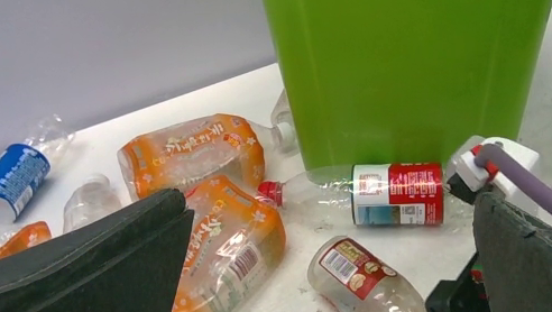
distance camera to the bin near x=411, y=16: 389 millimeters.
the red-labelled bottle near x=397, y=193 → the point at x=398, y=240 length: 57 millimeters.
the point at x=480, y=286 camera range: 270 millimeters.
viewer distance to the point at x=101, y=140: 713 millimeters.
